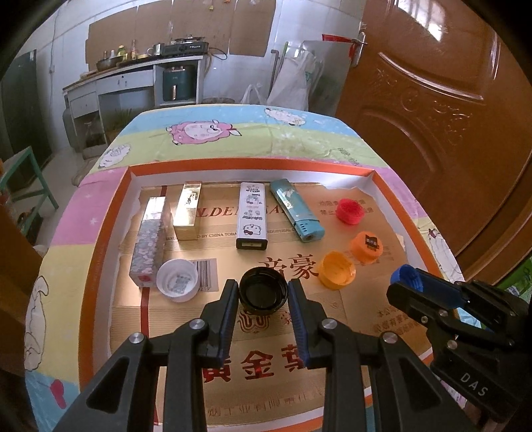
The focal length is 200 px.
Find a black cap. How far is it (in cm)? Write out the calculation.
Pixel: (263, 295)
Edges: (263, 266), (263, 316)
Apparent span = 316 − 266 = 50 px
Actual span ≈ 3.2 cm
Distance from the camera = focal length × actual span ÷ apparent span = 200 × 3.2 ÷ 50 = 12.8 cm
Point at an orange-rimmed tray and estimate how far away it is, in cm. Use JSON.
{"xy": [110, 232], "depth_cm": 13.5}
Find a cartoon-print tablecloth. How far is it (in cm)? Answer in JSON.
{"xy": [232, 132], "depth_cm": 31.2}
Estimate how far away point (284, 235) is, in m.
0.180
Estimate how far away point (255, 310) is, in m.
0.120
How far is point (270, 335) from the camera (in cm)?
12.6
